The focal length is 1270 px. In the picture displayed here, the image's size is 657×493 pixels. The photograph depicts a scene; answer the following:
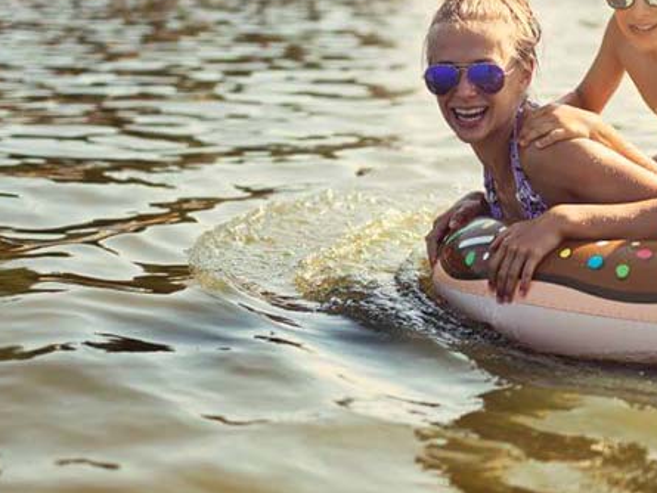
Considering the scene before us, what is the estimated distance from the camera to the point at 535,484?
10.6ft

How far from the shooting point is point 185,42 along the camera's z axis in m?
19.2

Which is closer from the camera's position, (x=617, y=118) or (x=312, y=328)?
(x=312, y=328)

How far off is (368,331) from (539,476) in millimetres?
1609

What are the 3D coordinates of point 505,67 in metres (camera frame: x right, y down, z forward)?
(0.66, -0.67, 4.73)

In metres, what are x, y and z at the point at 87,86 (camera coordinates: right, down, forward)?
(-2.41, -1.61, 13.10)

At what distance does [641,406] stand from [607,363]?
0.57 meters

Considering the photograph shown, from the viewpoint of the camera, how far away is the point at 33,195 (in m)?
7.39

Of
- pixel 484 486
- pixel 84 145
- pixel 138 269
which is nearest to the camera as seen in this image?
pixel 484 486

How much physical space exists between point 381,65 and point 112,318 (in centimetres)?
1174

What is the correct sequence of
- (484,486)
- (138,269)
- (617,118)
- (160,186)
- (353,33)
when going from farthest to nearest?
(353,33) > (617,118) > (160,186) > (138,269) > (484,486)

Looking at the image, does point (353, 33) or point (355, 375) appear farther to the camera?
point (353, 33)

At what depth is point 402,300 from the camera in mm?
5313

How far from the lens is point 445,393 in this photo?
13.2ft

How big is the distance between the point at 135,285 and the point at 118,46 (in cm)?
1316

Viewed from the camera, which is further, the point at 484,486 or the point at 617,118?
the point at 617,118

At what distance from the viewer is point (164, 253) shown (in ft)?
19.9

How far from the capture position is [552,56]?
1755 centimetres

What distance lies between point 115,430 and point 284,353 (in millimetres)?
912

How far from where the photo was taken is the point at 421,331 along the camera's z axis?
15.8 feet

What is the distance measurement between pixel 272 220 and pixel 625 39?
2182 millimetres

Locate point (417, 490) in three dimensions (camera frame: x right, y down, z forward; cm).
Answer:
(22, 62, 322)

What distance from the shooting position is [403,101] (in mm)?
12548
